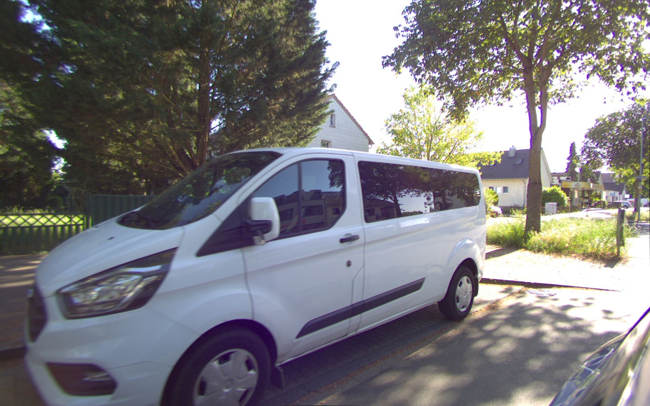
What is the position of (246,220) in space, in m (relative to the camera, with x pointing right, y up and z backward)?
(-0.51, -0.14, -2.31)

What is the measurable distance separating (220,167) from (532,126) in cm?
1155

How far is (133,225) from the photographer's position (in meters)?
2.65

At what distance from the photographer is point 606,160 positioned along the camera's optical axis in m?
30.7

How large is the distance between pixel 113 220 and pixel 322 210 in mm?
1828

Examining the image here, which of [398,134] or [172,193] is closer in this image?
[172,193]

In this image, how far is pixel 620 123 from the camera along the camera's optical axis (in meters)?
30.7

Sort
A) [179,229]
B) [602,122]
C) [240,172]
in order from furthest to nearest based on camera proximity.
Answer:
[602,122] > [240,172] > [179,229]

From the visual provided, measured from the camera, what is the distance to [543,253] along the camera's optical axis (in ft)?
28.3

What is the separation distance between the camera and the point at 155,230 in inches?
86.8

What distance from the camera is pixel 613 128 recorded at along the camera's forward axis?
3095 centimetres

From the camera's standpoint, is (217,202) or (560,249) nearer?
(217,202)

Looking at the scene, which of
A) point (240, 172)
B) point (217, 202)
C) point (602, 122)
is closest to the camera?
point (217, 202)

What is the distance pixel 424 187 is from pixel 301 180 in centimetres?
160

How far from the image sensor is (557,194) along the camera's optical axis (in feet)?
114

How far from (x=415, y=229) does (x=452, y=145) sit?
2656 centimetres

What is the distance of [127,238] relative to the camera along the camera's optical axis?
219 centimetres

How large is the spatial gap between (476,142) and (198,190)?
25886mm

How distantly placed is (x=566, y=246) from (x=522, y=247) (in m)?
1.16

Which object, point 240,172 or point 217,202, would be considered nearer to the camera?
point 217,202

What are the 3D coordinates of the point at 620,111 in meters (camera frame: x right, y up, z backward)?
(27.78, 7.86, -31.16)

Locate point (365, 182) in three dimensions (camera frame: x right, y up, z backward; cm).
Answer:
(41, 14, -306)

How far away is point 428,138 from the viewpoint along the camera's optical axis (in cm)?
2457
